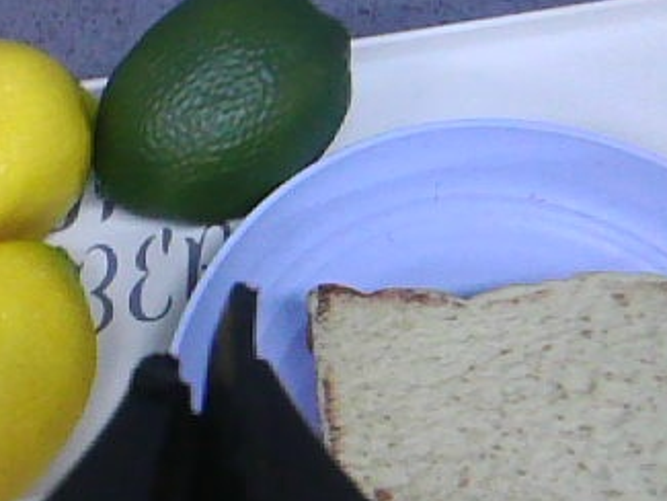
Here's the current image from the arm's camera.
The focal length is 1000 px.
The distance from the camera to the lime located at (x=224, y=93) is 0.282 m.
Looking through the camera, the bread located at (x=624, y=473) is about 0.259 m away.
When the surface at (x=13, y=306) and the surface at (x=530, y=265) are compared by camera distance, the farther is the surface at (x=530, y=265).
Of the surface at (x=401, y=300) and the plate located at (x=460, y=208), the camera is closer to the surface at (x=401, y=300).
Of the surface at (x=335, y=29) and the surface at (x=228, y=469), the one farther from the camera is the surface at (x=335, y=29).
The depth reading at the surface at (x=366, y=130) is 0.356 m.
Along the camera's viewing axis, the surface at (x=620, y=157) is 0.336 m out.
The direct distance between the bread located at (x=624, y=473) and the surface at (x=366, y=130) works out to 0.149 m.
